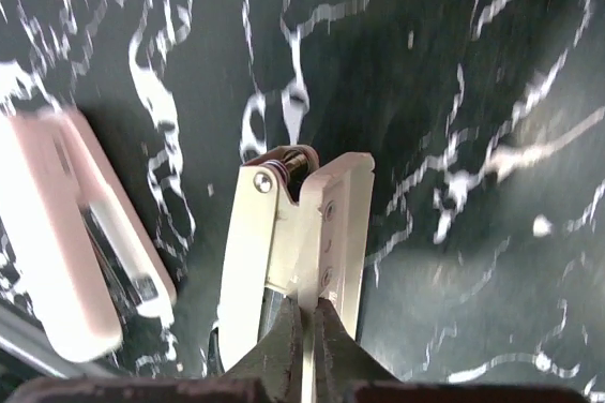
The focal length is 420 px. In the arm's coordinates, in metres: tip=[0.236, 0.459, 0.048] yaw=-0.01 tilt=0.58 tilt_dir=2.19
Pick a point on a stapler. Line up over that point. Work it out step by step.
Stapler: pixel (93, 271)
Spot straight below the gripper: (341, 272)
Error right in the picture ≈ -0.097 m
Error up in the picture ≈ 0.002 m
Picture right, in the arm's axes = (cos(yaw), sin(yaw)) = (cos(-0.01), sin(-0.01)) = (1.000, -0.010)
Picture up, in the arm's axes = (-sin(yaw), cos(yaw)) = (0.010, 1.000)
Move = error right × picture right + error up × picture up = -0.097 × (1.000, -0.010) + 0.002 × (0.010, 1.000) = (-0.097, 0.003) m
Target = tip + move = (0.236, 0.459) + (-0.097, 0.003) = (0.139, 0.462) m
Length of the move = √((-0.097)² + 0.003²) = 0.097 m
Already lined up (within 0.02 m)? 0.097 ≥ 0.02, so no
